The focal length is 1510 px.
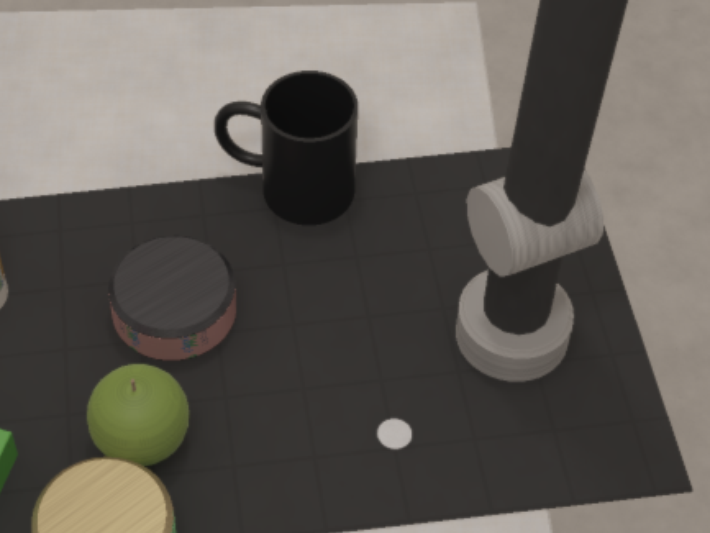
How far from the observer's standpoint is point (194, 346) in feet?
3.272

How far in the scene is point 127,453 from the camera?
0.925 m

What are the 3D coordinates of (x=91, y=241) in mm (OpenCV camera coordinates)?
(-188, -17, 1068)

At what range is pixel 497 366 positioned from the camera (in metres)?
0.994

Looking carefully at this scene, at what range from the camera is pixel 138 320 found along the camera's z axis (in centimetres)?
98.5

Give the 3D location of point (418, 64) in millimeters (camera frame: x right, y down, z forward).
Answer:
(50, -158, 1186)

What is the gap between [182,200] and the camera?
1.093m

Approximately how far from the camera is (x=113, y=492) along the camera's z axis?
0.909 metres

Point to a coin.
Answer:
(394, 433)

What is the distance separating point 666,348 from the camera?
2.129 meters

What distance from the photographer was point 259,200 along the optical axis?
1095mm

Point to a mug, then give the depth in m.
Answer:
(294, 164), 1.032 m
